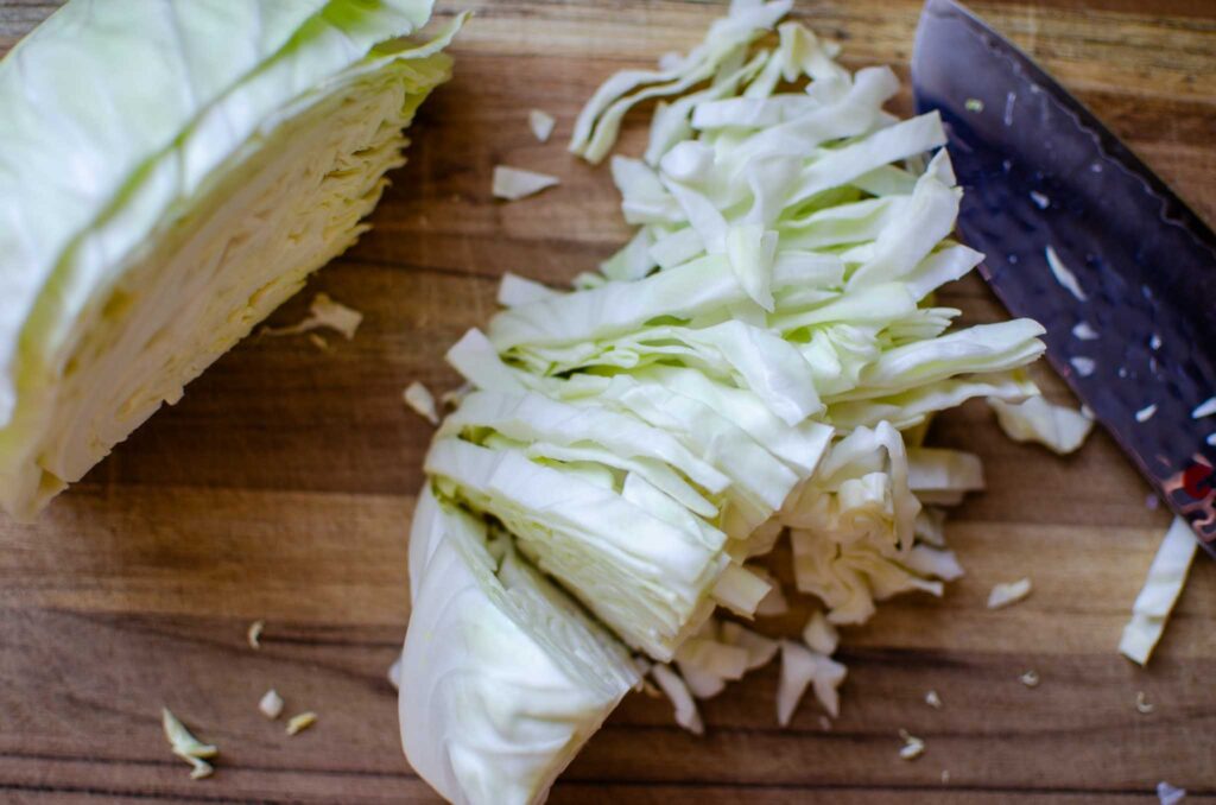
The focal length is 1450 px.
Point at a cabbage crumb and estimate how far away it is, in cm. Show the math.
Position in the image: (1159, 593)
Opposite edges: (1131, 659), (1185, 520)
Apparent span = sqrt((1185 - 1131)^2 + (659 - 520)^2) = 149 px
True span: about 3.3 cm
Distance = focal length * true span / apparent span = 1450 * 3.3 / 149 = 32.1 cm
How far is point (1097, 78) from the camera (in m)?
0.322
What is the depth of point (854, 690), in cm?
32.1
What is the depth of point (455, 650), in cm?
27.9
